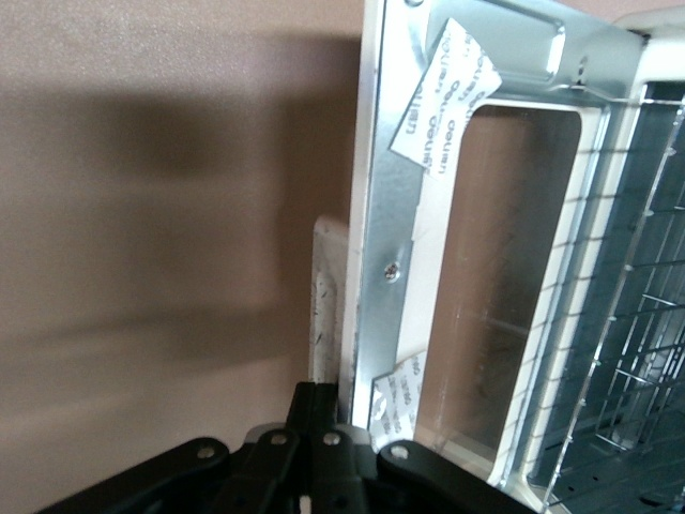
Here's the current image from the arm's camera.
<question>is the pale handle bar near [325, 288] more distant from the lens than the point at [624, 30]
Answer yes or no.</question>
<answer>no</answer>
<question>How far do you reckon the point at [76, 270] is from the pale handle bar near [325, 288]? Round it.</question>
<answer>about 11 cm</answer>
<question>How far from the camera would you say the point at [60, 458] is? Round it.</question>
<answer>about 20 cm</answer>
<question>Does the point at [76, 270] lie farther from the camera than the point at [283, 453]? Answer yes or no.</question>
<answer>yes</answer>
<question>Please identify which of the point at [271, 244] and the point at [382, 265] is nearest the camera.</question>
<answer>the point at [382, 265]</answer>
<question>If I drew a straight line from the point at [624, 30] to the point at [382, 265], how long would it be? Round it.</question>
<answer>about 15 cm</answer>
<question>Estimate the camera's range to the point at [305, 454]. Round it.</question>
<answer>about 11 cm</answer>
